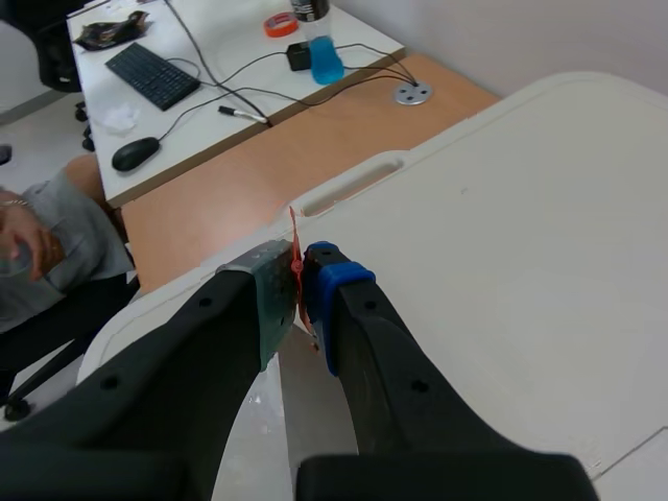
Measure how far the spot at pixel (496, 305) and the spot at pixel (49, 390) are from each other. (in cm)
176.5 centimetres

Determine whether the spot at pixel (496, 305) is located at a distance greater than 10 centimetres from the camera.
yes

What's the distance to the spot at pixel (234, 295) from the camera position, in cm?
9.2 centimetres

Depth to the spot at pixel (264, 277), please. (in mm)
108 millimetres

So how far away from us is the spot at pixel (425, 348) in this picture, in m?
0.272 metres

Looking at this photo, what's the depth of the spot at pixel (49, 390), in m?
1.493 metres

